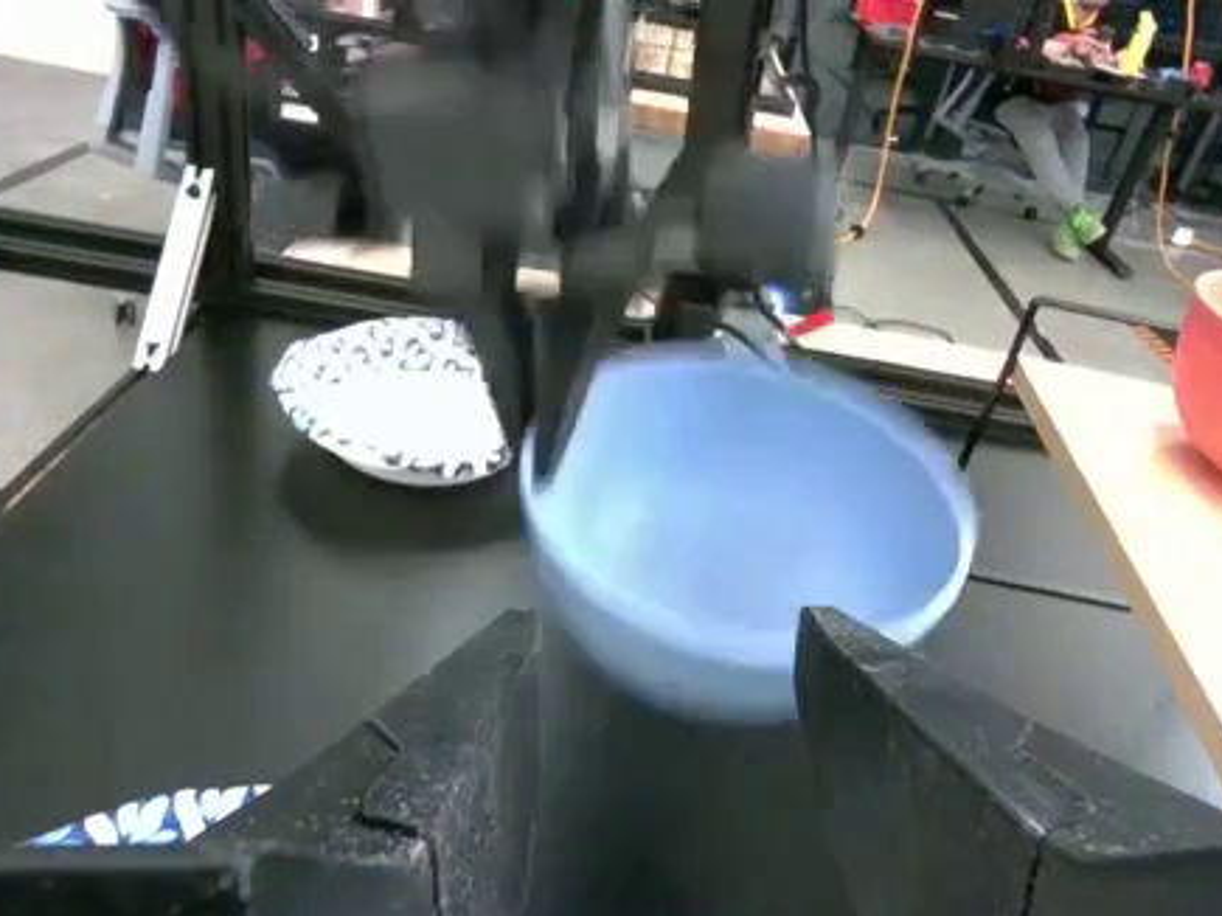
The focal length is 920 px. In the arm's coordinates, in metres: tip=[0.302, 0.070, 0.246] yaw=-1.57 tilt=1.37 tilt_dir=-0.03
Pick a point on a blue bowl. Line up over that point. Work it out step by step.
Blue bowl: at (757, 495)
Going straight down, the gripper lands: below the picture
Gap right in the picture ≈ 0.066 m
Gap up in the picture ≈ 0.224 m
Picture right, in the arm's axes = (cos(yaw), sin(yaw)) = (cos(-1.57), sin(-1.57)) = (0.001, -1.000)
Picture up, in the arm's axes = (-sin(yaw), cos(yaw)) = (1.000, 0.001)
Move = gap right × picture right + gap up × picture up = 0.066 × (0.001, -1.000) + 0.224 × (1.000, 0.001) = (0.224, -0.066) m
Goal = tip + move = (0.302, 0.070) + (0.224, -0.066) = (0.526, 0.004) m
Distance to move = √(0.224² + (-0.066)²) = 0.234 m
Lined up before the move (within 0.02 m)? 0.234 ≥ 0.02, so no
